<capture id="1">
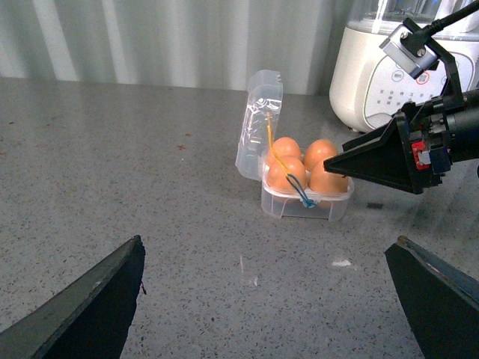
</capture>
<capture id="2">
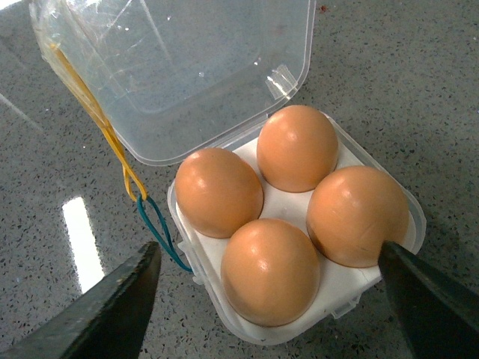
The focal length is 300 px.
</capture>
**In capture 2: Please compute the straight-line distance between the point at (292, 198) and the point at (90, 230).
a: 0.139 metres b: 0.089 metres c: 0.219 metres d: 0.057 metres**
a

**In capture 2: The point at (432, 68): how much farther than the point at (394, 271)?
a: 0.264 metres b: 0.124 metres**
b

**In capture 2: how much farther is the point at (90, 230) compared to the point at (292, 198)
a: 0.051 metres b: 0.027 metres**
a

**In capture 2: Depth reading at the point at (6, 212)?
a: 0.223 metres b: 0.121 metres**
a

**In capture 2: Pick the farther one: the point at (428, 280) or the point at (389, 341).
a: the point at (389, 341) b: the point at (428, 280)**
a

